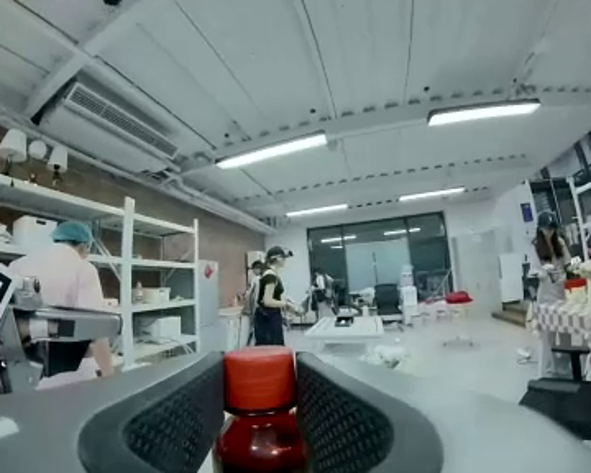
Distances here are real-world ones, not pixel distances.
How far off is the spot at pixel (230,125) from the spot at pixel (393,137)?
That's roughly 6.7 ft.

what depth is the spot at pixel (209,257) at
I'd say 13.7 ft.

How much depth separates the spot at pixel (232,91) from the spot at pixel (355,155)?
About 4.8 ft.

When you look at this picture and think about how far things are from the camera, which would you say is nearer, the spot at pixel (248,197) or the spot at pixel (230,125)?
The spot at pixel (230,125) is nearer.

Need depth of the spot at pixel (393,137) from the camera.
Looks like 9.9 ft.

How far from the camera would you say the spot at pixel (105,145) is?
Close to 6.4 ft.

